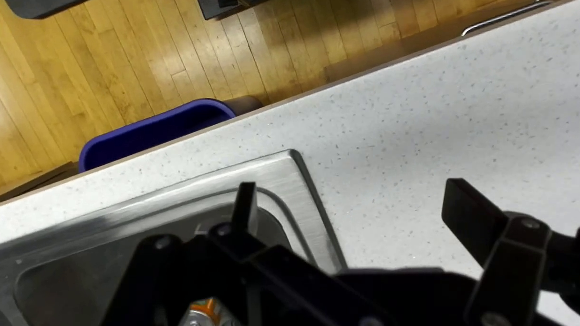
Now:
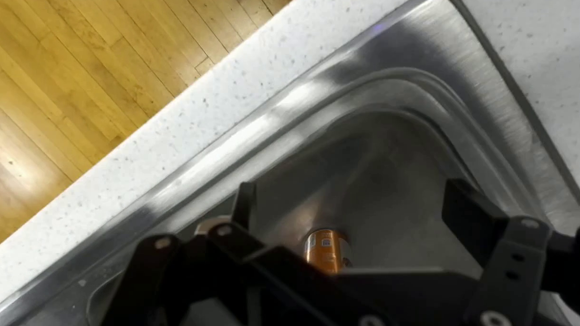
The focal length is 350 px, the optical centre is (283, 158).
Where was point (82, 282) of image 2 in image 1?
[18, 261]
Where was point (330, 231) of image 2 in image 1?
hidden
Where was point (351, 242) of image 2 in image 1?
hidden
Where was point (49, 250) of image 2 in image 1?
[1, 233]
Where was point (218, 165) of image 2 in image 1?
[137, 212]
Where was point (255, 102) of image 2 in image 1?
[172, 180]
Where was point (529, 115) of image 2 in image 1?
[331, 235]
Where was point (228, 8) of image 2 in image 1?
[215, 35]
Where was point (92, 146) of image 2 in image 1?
[54, 115]
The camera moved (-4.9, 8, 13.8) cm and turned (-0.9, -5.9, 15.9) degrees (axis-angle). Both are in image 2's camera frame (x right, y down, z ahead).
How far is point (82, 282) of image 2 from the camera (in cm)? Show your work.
Same point in image 1: (18, 261)
Lens distortion: small
With the camera's turn undone = (18, 261) rotated by (0.9, 5.9, -15.9) degrees = (106, 308)
Disparity in y = 308 - 282 = 26 px
Pixels from centre = 308 - 158 = 150 px
Depth = (focal length × move down - pixels from centre × move ahead) / disparity = (350 × 8 - 150 × 13.8) / 26 = (2800 - 2070) / 26 = 730 / 26 = 28.1 cm
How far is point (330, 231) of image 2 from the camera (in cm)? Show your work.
Same point in image 1: hidden, so can't triangulate
Estimated depth ≈ 40.9 cm
